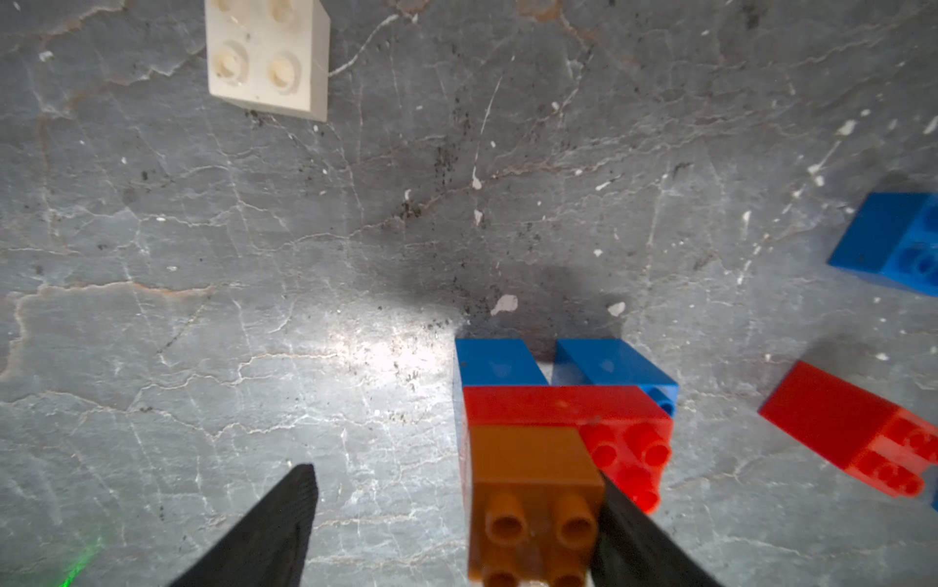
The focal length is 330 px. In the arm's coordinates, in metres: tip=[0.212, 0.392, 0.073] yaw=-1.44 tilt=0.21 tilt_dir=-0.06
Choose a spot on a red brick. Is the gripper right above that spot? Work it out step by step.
Red brick: at (558, 407)
Where the gripper would land: (453, 481)
Error right in the image ≈ 0.033 m
Error up in the image ≈ 0.015 m
Image right, in the arm's axes = (cos(yaw), sin(yaw)) = (cos(-1.44), sin(-1.44)) = (0.130, -0.991)
Image up, in the arm's axes = (-sin(yaw), cos(yaw)) = (0.991, 0.130)
Move = error right × image right + error up × image up = 0.033 × (0.130, -0.991) + 0.015 × (0.991, 0.130) = (0.019, -0.031) m
New position = tip + move = (0.212, 0.392) + (0.019, -0.031) = (0.231, 0.361) m
Length of the move = √(0.019² + (-0.031)²) = 0.036 m
Lined up (within 0.02 m)? 0.036 ≥ 0.02, so no
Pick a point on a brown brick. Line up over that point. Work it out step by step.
Brown brick: at (532, 478)
Where the gripper would land: (453, 481)
Error right in the image ≈ 0.018 m
Error up in the image ≈ 0.014 m
Image right, in the arm's axes = (cos(yaw), sin(yaw)) = (cos(-1.44), sin(-1.44)) = (0.130, -0.991)
Image up, in the arm's axes = (-sin(yaw), cos(yaw)) = (0.991, 0.130)
Move = error right × image right + error up × image up = 0.018 × (0.130, -0.991) + 0.014 × (0.991, 0.130) = (0.016, -0.016) m
New position = tip + move = (0.212, 0.392) + (0.016, -0.016) = (0.228, 0.376) m
Length of the move = √(0.016² + (-0.016)²) = 0.023 m
Already lined up (within 0.02 m)? 0.023 ≥ 0.02, so no
